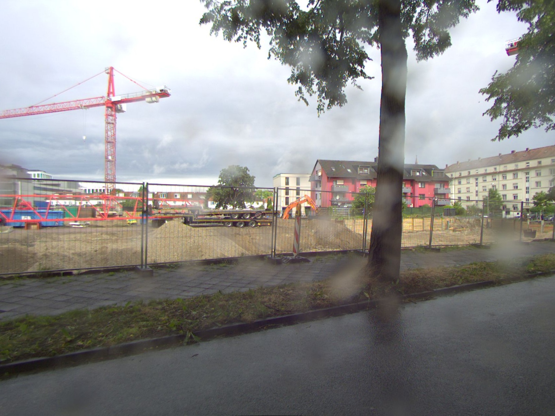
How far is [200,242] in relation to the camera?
19843 millimetres

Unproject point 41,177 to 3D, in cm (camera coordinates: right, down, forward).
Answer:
(-460, -57, 660)

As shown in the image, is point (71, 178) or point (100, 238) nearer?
point (71, 178)

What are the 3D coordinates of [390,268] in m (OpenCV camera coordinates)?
(2.25, 1.16, 6.81)

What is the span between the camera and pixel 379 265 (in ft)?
22.3

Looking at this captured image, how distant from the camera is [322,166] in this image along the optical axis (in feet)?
262

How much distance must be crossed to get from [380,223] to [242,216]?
30.6 m

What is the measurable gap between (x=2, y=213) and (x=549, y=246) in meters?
37.8

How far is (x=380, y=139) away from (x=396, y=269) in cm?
298

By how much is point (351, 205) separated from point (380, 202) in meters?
58.0

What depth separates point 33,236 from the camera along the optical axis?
2155 cm

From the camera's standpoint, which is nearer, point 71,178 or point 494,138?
point 71,178

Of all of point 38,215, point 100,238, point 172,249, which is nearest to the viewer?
point 172,249

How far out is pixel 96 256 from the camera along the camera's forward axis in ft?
60.7

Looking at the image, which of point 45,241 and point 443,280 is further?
point 45,241

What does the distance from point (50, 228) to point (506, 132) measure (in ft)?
104

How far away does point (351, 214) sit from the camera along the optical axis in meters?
62.9

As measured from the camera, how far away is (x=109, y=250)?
61.5 ft

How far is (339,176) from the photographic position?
7943 centimetres

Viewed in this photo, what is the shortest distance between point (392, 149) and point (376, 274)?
2.38 meters

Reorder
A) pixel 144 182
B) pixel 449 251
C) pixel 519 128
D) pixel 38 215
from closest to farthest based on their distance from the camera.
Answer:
pixel 144 182, pixel 449 251, pixel 519 128, pixel 38 215

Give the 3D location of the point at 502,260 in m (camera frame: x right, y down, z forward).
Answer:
(6.61, 1.49, 10.14)

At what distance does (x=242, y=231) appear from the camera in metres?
35.0
